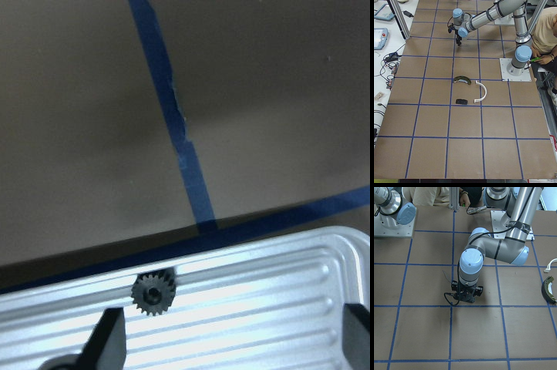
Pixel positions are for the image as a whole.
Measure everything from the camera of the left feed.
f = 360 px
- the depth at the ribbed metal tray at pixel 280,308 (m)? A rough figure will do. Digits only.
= 0.19
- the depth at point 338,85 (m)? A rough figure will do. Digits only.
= 0.17
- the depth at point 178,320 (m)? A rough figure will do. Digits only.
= 0.20
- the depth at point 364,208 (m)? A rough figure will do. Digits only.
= 0.18
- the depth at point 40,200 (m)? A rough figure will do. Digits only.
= 0.18
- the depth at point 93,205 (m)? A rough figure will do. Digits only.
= 0.18
